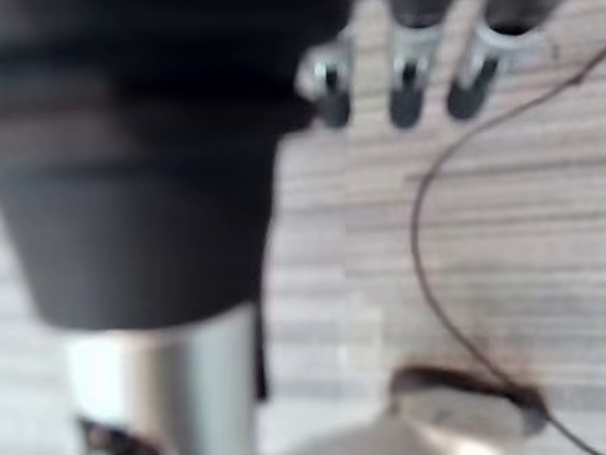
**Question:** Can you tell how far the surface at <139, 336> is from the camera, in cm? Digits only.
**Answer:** 5.3

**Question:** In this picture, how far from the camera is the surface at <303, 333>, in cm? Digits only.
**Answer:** 67.5

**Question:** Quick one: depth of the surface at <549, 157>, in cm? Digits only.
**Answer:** 59.4

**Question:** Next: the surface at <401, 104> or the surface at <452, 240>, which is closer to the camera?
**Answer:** surface at <401, 104>

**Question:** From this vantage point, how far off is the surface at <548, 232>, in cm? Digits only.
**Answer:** 58.3

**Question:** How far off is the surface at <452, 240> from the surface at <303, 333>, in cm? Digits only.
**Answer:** 25.7

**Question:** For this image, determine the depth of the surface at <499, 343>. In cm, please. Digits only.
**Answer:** 57.8

